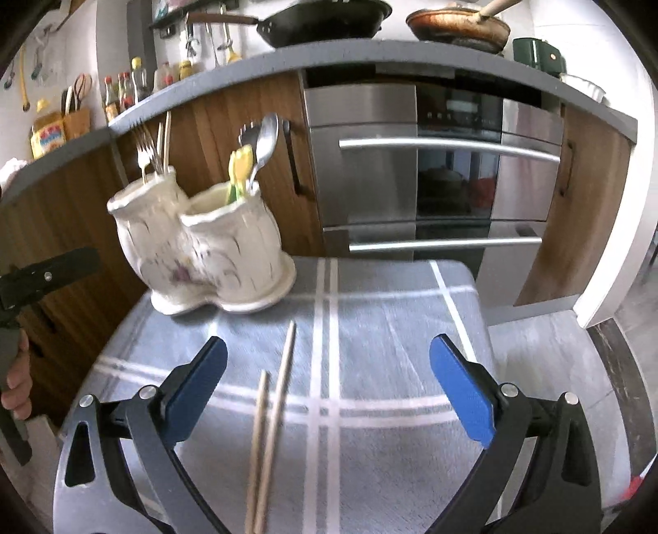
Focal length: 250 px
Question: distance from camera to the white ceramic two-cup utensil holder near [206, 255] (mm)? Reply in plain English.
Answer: From where the picture was taken, the white ceramic two-cup utensil holder near [206, 255] is about 197 millimeters away.

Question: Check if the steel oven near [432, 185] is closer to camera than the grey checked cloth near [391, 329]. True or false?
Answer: false

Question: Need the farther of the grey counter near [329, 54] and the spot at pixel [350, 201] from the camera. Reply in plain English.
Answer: Between the grey counter near [329, 54] and the spot at pixel [350, 201], the greater distance from the camera belongs to the spot at pixel [350, 201].

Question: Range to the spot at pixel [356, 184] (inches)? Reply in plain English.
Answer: Seen from the camera, the spot at pixel [356, 184] lies at a depth of 18.9 inches.

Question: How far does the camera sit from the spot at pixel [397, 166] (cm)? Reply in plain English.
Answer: Relative to the camera, the spot at pixel [397, 166] sits at a depth of 44.8 centimeters.

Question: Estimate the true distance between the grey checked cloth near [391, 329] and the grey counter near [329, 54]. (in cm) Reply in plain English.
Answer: Measured in 3D, the distance from the grey checked cloth near [391, 329] to the grey counter near [329, 54] is 41.3 centimeters.

